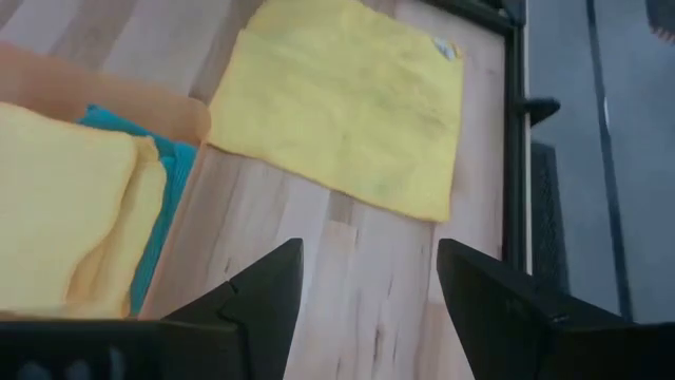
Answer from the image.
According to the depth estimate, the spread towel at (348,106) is 16.6 inches from the camera.
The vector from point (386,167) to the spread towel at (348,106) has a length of 3.5 inches.
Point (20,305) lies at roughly 9.3 inches from the camera.
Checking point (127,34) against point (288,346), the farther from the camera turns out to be point (127,34).
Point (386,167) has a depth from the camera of 16.1 inches.
